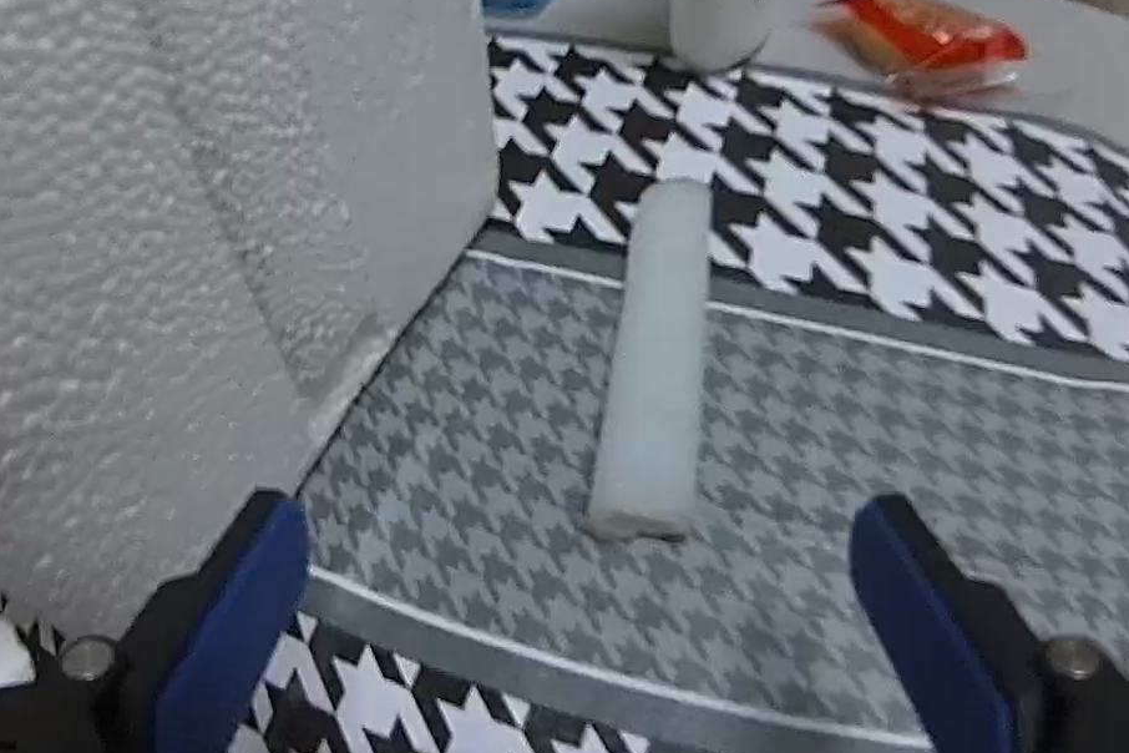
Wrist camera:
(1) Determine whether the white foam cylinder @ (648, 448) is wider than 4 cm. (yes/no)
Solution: no
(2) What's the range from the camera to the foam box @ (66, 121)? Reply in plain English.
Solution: The foam box @ (66, 121) sits about 8.4 cm away.
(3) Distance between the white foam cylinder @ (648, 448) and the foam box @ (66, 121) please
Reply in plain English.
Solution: roughly 12.8 cm
